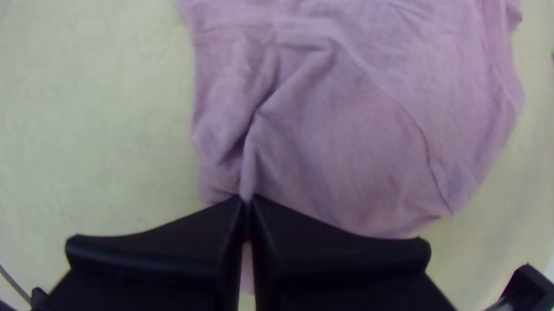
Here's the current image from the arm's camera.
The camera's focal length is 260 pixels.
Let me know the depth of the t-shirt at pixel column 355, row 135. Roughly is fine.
13 cm
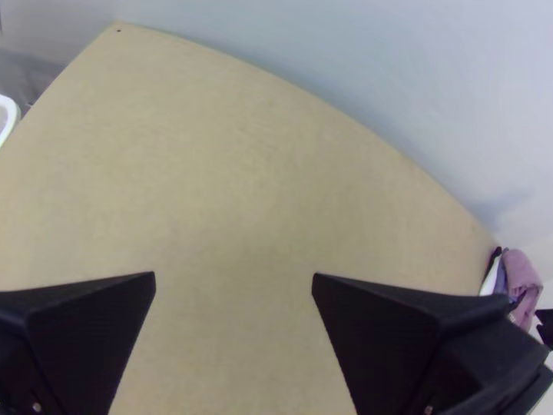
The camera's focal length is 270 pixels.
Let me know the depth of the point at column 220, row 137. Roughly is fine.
31 cm
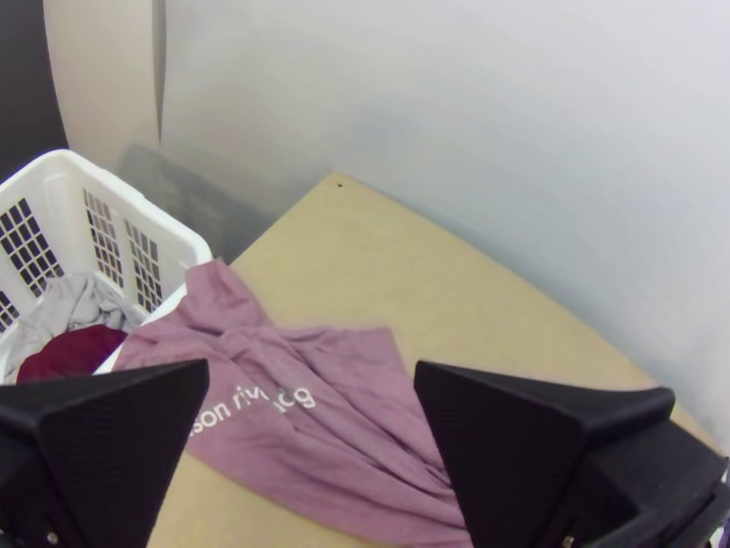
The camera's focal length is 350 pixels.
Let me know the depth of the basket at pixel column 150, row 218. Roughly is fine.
36 cm
